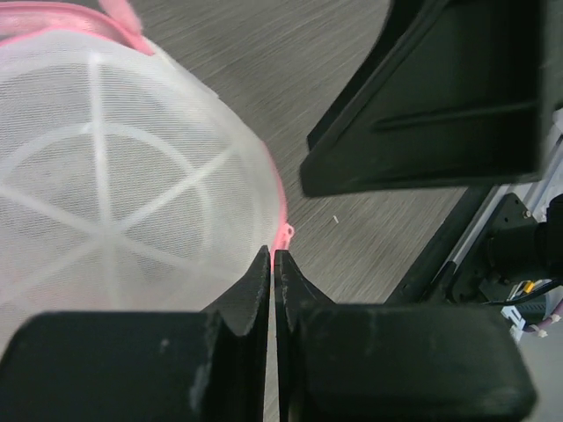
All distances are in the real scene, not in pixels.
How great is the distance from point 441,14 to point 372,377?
0.373 feet

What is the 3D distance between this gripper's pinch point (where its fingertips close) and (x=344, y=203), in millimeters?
224

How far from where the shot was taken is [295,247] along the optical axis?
325mm

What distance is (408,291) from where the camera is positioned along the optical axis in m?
0.39

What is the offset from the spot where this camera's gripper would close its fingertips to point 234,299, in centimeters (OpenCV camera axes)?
(-0.9, 0.4, -6.1)

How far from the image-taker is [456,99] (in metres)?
0.12

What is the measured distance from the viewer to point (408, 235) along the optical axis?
0.39 meters

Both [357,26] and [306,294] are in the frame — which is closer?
[306,294]

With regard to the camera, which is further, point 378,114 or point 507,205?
point 507,205

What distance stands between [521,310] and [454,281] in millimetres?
120

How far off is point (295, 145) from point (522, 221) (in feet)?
1.11

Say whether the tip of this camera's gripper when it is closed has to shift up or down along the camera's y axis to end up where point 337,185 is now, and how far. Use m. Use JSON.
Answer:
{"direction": "up", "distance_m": 0.029}

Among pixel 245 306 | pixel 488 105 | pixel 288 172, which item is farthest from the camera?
pixel 288 172

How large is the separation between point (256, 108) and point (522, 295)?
1.272ft

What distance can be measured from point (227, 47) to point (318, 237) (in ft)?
0.70

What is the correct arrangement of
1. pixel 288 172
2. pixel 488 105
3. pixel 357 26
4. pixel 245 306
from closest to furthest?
pixel 245 306 < pixel 488 105 < pixel 288 172 < pixel 357 26

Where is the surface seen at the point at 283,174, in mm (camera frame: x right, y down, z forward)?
(1, -38, 340)

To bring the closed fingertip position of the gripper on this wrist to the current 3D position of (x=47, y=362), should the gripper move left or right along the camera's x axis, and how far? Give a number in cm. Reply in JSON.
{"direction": "left", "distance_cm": 1.8}

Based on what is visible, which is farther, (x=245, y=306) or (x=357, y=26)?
(x=357, y=26)

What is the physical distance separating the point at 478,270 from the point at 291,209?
24.5cm

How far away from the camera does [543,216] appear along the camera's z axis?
0.49 meters

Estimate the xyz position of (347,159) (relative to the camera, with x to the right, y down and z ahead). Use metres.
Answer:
(0.024, -0.020, 0.128)

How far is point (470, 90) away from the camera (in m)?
0.11

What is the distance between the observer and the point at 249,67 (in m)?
0.36

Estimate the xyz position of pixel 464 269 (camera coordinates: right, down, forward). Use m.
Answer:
(0.210, 0.065, 0.397)

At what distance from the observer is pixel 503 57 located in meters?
0.11

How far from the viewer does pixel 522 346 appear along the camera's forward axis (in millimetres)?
412
